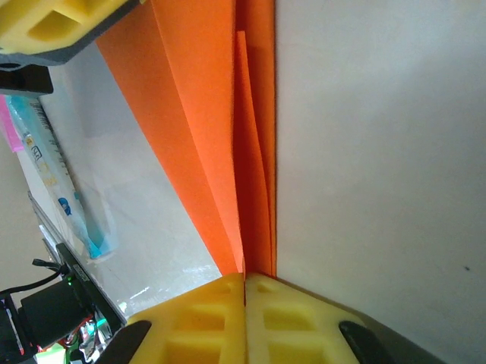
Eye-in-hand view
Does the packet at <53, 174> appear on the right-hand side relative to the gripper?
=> No
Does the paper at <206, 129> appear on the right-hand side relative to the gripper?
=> No
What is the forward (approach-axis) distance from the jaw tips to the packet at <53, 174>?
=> 138 mm
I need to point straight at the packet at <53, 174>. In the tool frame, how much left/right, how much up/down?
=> Left 149 mm, down 26 mm
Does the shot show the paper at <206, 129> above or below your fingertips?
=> Above
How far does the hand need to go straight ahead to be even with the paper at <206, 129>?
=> 11 mm
